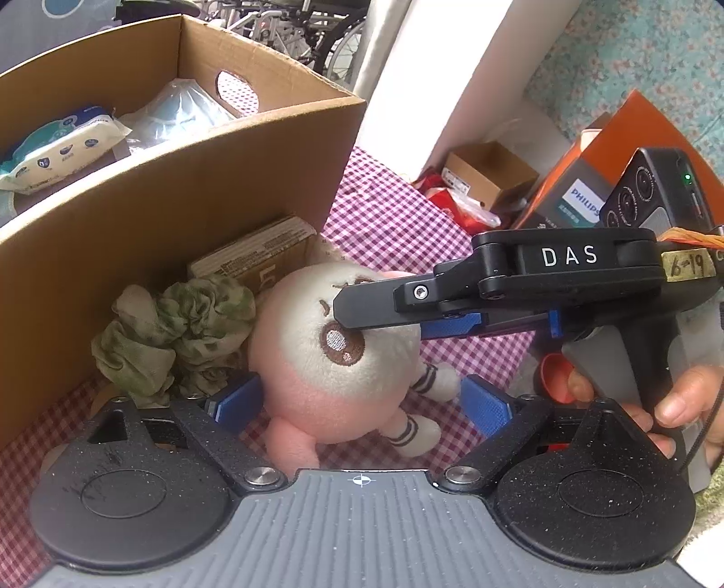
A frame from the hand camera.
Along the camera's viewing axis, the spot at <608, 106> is 82.0cm out.
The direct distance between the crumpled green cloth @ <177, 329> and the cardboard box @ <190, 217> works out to 4.9cm.
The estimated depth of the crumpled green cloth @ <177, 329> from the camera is 12.7cm.
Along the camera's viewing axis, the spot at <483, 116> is 91.4cm out.
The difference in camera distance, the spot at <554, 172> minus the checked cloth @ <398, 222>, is 45.9cm.
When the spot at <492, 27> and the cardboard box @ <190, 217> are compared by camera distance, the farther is the spot at <492, 27>.
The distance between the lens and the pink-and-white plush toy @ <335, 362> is 13.3cm.
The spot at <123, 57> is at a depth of 20.4cm.
